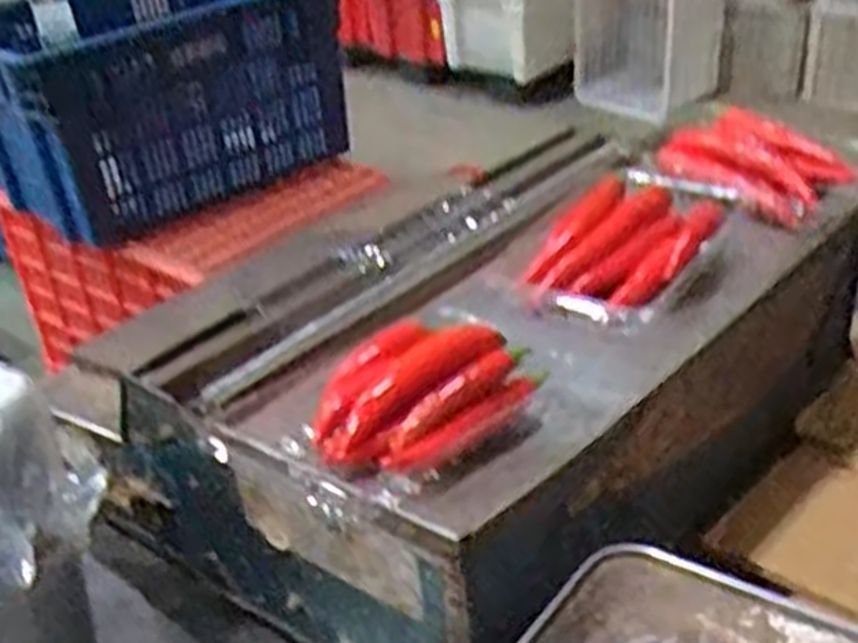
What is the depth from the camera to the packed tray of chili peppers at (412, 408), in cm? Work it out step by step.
Edges: (320, 461), (505, 338)
Physical size parallel to the image plane ≈ 11.9 cm
Size in pixels = √((505 − 320)² + (461 − 338)²) = 222 px
Focal length ≈ 1040 px
Depth = focal length × physical size / size in pixels = 1040 × 11.9 / 222 = 55.7 cm
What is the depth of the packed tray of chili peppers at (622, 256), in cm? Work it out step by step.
Edges: (521, 282), (724, 208)
Physical size parallel to the image plane ≈ 14.0 cm
Size in pixels = √((724 − 521)² + (282 − 208)²) = 216 px
Depth = focal length × physical size / size in pixels = 1040 × 14.0 / 216 = 67.4 cm
